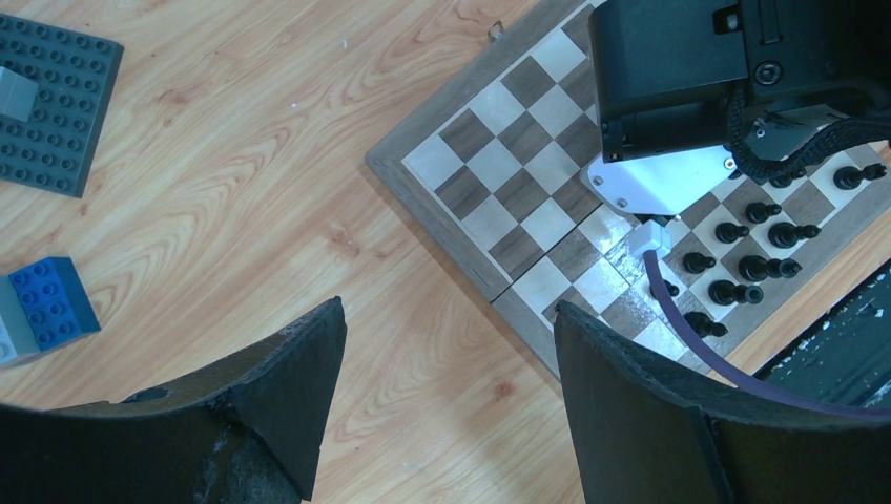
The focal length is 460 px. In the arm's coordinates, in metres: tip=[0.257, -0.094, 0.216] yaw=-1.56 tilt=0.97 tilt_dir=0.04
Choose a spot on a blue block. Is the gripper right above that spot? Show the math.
Blue block: at (47, 286)
Spot straight below the gripper: (460, 300)
Gap right in the picture ≈ -0.309 m
Gap up in the picture ≈ 0.006 m
Picture right, in the arm's axes = (cos(yaw), sin(yaw)) = (cos(-1.56), sin(-1.56)) = (0.011, -1.000)
Picture up, in the arm's axes = (-sin(yaw), cos(yaw)) = (1.000, 0.011)
Move = gap right * picture right + gap up * picture up = -0.309 * (0.011, -1.000) + 0.006 * (1.000, 0.011) = (0.003, 0.309) m
Goal = tip + move = (0.257, -0.094) + (0.003, 0.309) = (0.260, 0.215) m
Distance to move = sqrt(0.003^2 + 0.309^2) = 0.309 m
Lined up (within 0.02 m)? 0.309 >= 0.02, so no
